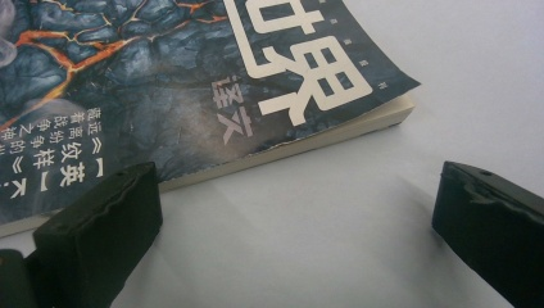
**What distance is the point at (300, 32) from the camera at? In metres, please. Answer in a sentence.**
The point at (300, 32) appears at a camera distance of 0.138 m.

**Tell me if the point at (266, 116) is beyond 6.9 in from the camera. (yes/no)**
No

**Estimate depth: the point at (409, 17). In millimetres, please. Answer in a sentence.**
The camera is separated from the point at (409, 17) by 155 mm.

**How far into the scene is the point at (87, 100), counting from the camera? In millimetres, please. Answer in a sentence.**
Along the camera's viewing axis, the point at (87, 100) is 124 mm out.

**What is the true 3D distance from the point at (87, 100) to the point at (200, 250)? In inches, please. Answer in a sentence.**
The vector from the point at (87, 100) to the point at (200, 250) has a length of 3.3 in.

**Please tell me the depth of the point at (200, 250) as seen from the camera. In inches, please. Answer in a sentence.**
Relative to the camera, the point at (200, 250) sits at a depth of 4.2 in.

